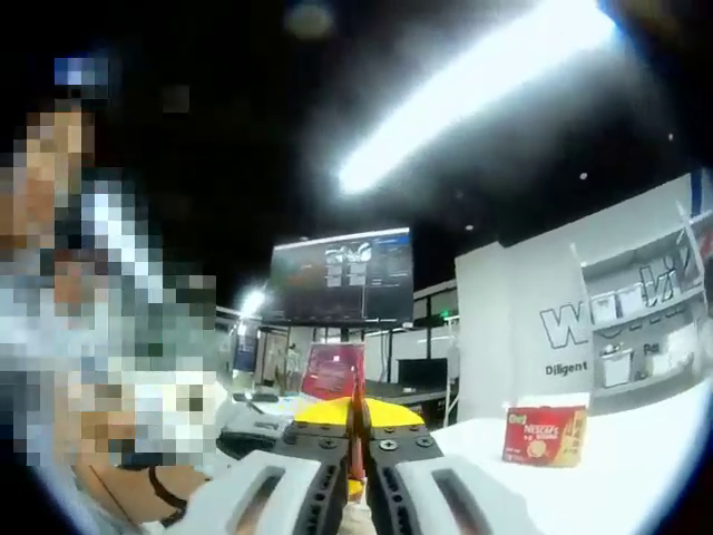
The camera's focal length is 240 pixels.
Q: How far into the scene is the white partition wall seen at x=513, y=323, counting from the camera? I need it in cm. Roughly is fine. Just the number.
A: 236
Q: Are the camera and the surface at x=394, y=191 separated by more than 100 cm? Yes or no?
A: yes
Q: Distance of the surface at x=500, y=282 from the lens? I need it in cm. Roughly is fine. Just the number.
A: 249
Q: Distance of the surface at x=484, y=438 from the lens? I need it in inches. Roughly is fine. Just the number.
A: 27
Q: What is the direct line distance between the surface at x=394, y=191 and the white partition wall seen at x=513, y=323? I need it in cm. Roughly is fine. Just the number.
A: 204
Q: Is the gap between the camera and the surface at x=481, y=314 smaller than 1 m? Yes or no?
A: no
